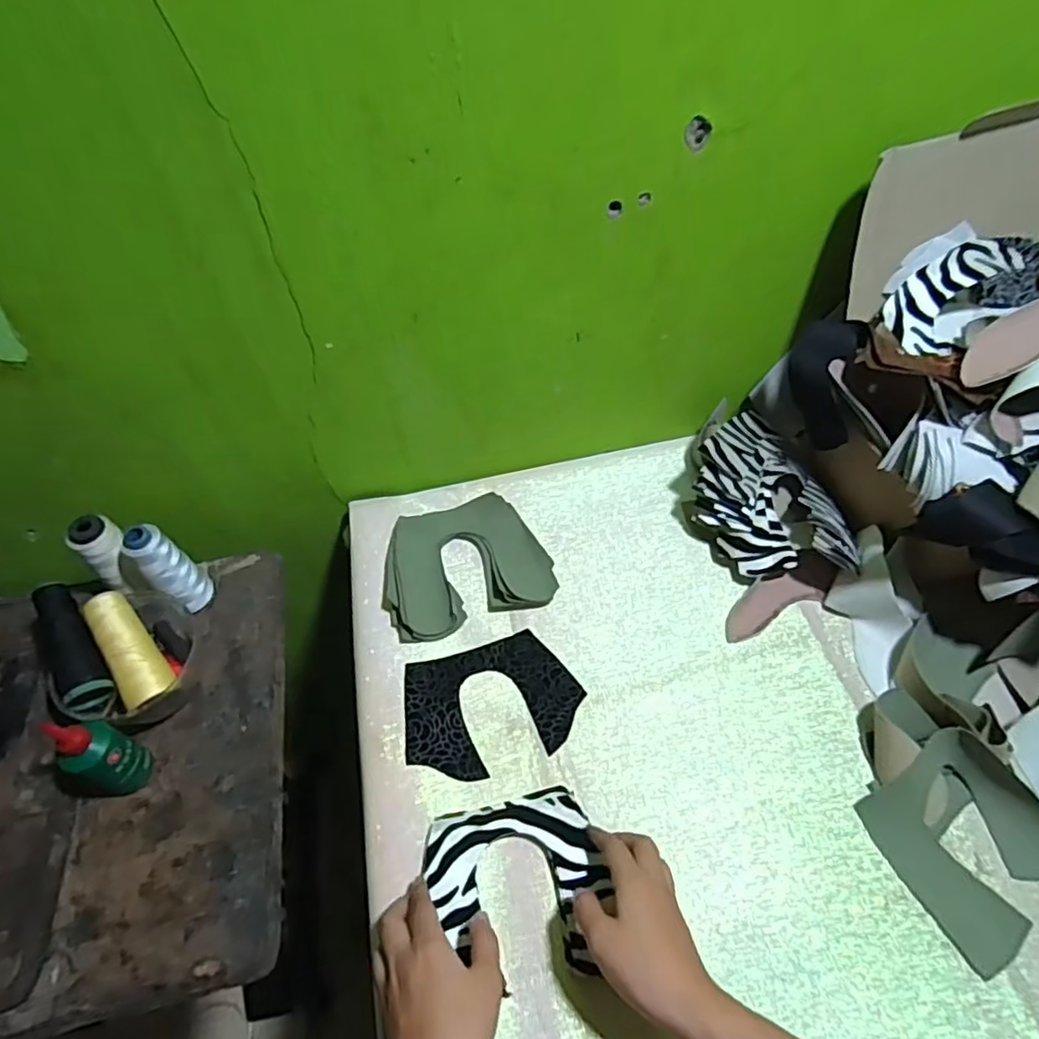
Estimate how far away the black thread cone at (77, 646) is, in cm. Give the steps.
Opposite edges: (50, 584), (92, 720)
True size ≈ 12.6 cm
Size in the image = √((92 − 50)² + (720 − 584)²) = 142 px
Focal length ≈ 640 px
Depth = focal length × true size ÷ size in the image = 640 × 12.6 ÷ 142 = 56.8 cm
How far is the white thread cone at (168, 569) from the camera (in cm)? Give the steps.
Opposite edges: (124, 532), (208, 605)
True size ≈ 10.8 cm
Size in the image = √((208 − 124)² + (605 − 532)²) = 111 px
Depth = focal length × true size ÷ size in the image = 640 × 10.8 ÷ 111 = 62.3 cm
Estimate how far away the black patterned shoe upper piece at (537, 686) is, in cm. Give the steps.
Opposite edges: (404, 696), (586, 696)
True size ≈ 16.6 cm
Size in the image = 586 − 404 = 182 px
Depth = focal length × true size ÷ size in the image = 640 × 16.6 ÷ 182 = 58.4 cm
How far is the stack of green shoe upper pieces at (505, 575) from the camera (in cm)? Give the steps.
Opposite edges: (383, 605), (547, 553)
True size ≈ 17.7 cm
Size in the image = √((547 − 383)² + (605 − 553)²) = 172 px
Depth = focal length × true size ÷ size in the image = 640 × 17.7 ÷ 172 = 65.9 cm
